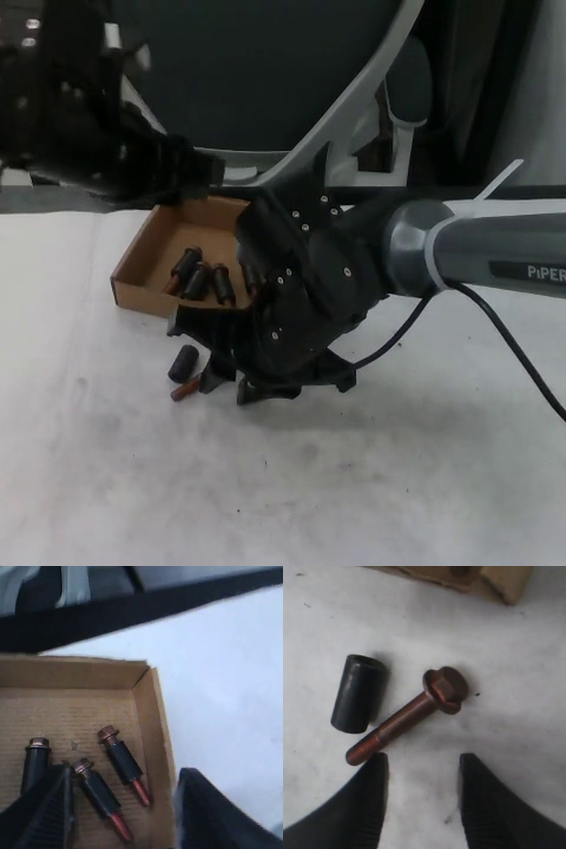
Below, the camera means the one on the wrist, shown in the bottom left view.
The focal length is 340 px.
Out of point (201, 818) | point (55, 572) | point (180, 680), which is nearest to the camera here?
point (201, 818)

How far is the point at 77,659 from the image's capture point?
0.288m

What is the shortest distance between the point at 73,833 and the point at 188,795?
0.594 ft

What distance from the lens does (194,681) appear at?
36.2 centimetres

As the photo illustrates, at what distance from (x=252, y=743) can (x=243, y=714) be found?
3.2 centimetres

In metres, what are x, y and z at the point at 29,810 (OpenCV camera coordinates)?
(-0.028, 0.025, 0.083)

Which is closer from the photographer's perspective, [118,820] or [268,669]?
[118,820]

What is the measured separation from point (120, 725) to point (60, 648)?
0.101 m

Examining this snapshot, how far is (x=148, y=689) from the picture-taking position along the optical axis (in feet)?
1.004

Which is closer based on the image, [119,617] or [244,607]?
[119,617]

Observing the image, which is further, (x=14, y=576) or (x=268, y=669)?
(x=14, y=576)

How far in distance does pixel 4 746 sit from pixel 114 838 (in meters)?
0.116

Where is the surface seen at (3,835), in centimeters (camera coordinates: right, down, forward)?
(-3.0, 2.7, 7.2)

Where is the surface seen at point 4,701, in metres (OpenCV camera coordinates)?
(-0.120, -0.005, 0.290)

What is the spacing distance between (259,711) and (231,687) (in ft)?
0.124

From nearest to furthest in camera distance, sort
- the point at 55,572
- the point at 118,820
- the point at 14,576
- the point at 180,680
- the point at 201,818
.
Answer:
the point at 201,818 < the point at 118,820 < the point at 180,680 < the point at 14,576 < the point at 55,572

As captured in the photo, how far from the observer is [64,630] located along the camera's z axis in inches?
13.65

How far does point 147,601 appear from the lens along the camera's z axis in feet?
1.290

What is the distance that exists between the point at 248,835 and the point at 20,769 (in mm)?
230

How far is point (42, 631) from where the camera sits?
33.8cm

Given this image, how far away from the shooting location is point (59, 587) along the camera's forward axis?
676 mm

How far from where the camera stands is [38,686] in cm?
30.4

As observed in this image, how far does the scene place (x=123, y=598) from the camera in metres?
0.385
